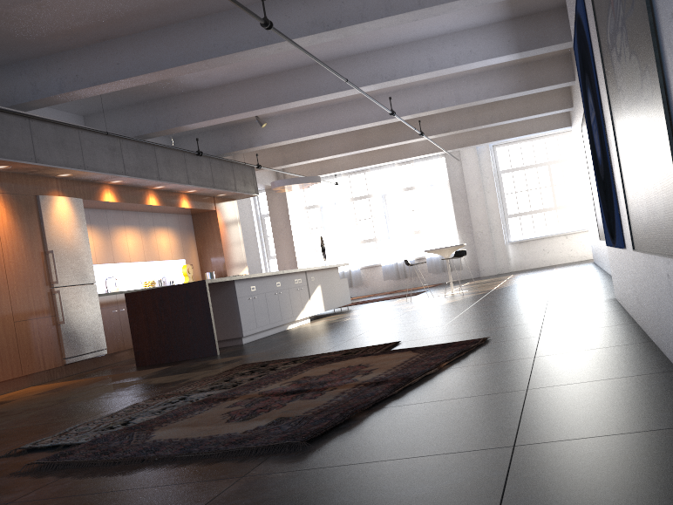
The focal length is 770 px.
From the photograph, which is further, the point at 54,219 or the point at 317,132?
the point at 317,132

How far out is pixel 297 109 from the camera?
582 inches

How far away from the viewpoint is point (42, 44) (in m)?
9.39

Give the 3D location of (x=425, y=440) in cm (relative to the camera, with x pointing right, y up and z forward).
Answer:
(37, -78, 319)

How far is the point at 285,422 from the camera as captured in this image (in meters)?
4.00

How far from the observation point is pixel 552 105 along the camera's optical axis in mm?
16385

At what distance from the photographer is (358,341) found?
832 centimetres

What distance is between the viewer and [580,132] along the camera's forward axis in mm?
14970

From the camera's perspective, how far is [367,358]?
20.6ft

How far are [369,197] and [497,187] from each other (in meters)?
3.88

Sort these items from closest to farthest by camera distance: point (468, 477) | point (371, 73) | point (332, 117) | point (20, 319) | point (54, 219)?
point (468, 477) → point (20, 319) → point (54, 219) → point (371, 73) → point (332, 117)

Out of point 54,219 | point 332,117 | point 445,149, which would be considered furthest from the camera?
point 445,149

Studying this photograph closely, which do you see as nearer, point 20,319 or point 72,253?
point 20,319

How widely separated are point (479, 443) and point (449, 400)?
100 cm

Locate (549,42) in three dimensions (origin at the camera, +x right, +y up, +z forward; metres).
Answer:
(3.03, 3.00, 10.82)

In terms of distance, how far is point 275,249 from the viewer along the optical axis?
2120cm

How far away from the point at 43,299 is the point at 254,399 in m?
6.31

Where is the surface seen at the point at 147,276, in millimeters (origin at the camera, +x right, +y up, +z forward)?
(-3426, -432, 14437)

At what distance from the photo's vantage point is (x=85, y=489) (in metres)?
3.46

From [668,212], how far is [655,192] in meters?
0.33

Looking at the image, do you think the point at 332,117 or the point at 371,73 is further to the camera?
the point at 332,117

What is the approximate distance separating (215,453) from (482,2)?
6.48 m

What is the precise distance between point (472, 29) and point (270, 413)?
27.2ft
